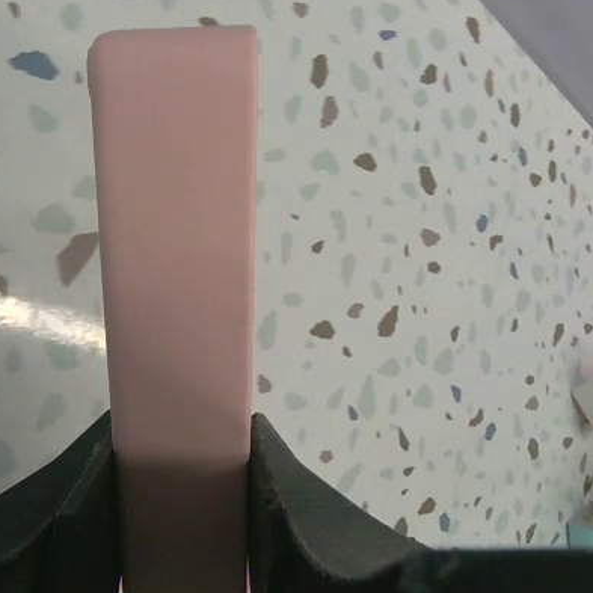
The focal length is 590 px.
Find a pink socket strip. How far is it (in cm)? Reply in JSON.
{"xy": [175, 89], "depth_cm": 9.0}
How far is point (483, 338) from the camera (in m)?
0.44
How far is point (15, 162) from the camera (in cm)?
23.5
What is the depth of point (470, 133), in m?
0.42
